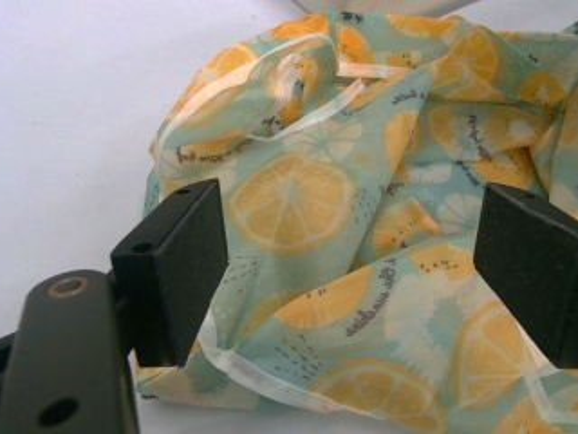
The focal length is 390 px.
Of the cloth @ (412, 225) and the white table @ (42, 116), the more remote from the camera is the white table.
